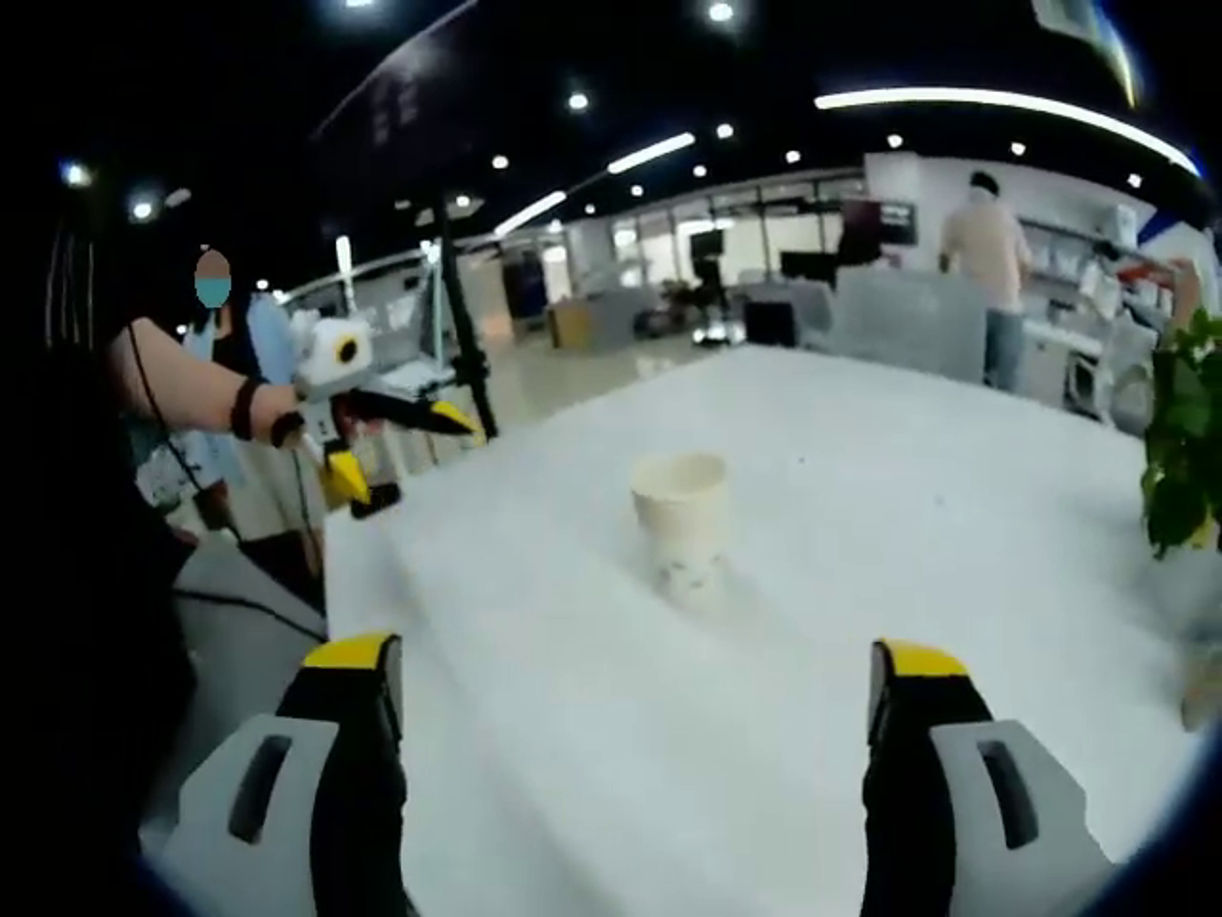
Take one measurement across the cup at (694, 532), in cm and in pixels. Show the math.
Real size: about 6.2 cm
Edge pixels: (646, 532), (726, 532)
Size in the image = 726 - 646 = 80 px
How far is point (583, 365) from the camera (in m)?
4.674
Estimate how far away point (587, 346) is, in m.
5.165
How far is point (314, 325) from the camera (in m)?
0.267
